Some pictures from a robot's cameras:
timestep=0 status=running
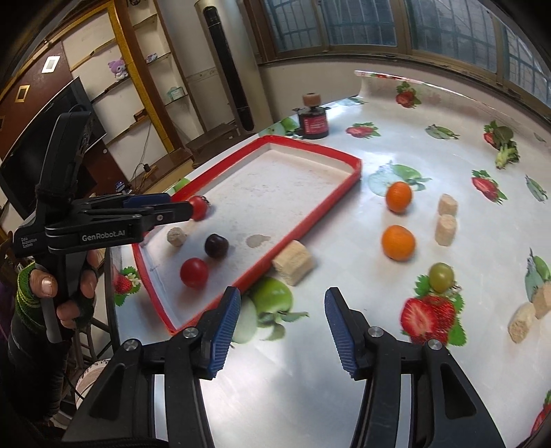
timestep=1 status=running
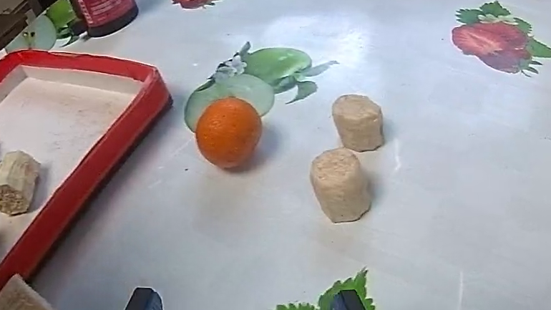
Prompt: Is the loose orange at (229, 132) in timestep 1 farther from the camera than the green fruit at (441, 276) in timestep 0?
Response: Yes

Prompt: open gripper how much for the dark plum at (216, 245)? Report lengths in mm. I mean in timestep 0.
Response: 28

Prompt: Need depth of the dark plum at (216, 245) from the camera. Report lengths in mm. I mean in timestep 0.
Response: 225

